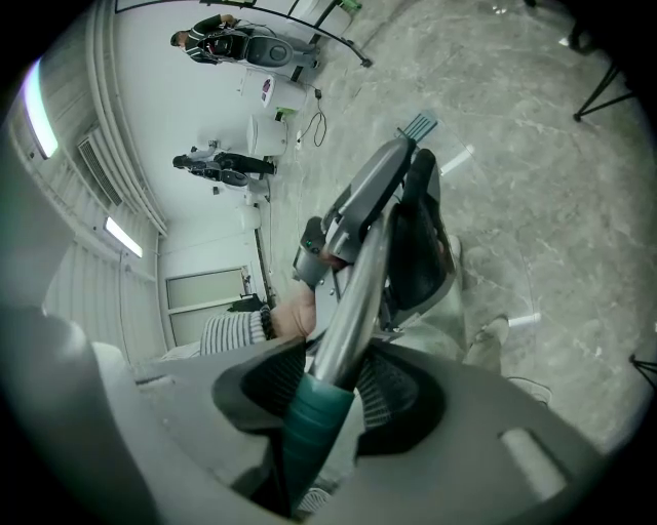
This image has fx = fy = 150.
Prompt: Roughly how far is the spot at pixel (207, 312) from the spot at pixel (297, 195) in the actual scene? [metres] Reply in plain English.
Response: A string stretched from the spot at pixel (207, 312) to the spot at pixel (297, 195) would measure 3.42 meters.

Prompt: distance the spot at pixel (262, 186) and the spot at pixel (304, 291)
[metres] Reply in plain English.
Response: The real-world distance between the spot at pixel (262, 186) and the spot at pixel (304, 291) is approximately 3.15 meters.

Prompt: what is distance of the spot at pixel (237, 172) to the camera
[metres] Reply in plain English.
Response: The distance between the lens and the spot at pixel (237, 172) is 1.97 meters.

Prompt: At what distance from the camera does the spot at pixel (304, 291) appear? [metres] Reply in plain English.
Response: The spot at pixel (304, 291) lies at roughly 0.15 meters from the camera.

Prompt: Which has the lower depth value, the spot at pixel (207, 312) or the spot at pixel (297, 195)? Reply in plain English.
Response: Between the spot at pixel (207, 312) and the spot at pixel (297, 195), the lens is nearest to the spot at pixel (297, 195).

